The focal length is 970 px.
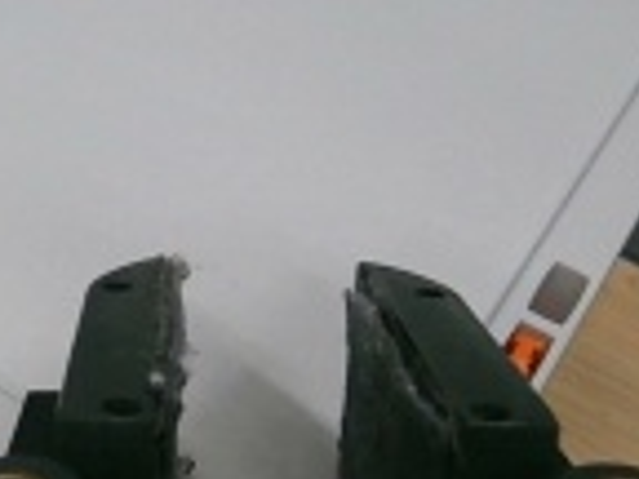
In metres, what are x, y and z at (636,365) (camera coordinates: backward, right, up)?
(-0.344, 0.106, -0.044)

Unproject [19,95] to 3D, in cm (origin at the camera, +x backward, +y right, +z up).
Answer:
(-14.6, -4.6, 2.2)

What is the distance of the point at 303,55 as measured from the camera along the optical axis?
0.16m

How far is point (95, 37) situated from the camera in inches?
6.19

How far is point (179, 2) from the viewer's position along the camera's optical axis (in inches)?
6.56

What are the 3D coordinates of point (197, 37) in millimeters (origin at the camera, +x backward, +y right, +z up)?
(-160, -20, 33)

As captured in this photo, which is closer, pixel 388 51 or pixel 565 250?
pixel 565 250

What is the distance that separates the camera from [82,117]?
0.14m

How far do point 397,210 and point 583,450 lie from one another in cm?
20.6

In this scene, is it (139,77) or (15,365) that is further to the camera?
(139,77)

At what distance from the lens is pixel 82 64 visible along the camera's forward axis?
0.15m

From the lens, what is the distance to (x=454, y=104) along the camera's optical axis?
15.6 cm

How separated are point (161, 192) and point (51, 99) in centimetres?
2.6

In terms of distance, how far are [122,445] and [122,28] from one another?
10.4 centimetres

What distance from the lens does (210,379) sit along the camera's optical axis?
10.2 centimetres

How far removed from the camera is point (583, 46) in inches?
6.68

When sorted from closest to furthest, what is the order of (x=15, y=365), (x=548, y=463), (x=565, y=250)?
1. (x=548, y=463)
2. (x=15, y=365)
3. (x=565, y=250)

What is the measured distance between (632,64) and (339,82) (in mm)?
49

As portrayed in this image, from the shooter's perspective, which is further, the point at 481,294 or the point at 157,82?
the point at 157,82

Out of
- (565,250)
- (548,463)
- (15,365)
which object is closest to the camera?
(548,463)

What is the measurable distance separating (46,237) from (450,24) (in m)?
0.08

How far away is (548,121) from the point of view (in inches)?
6.13
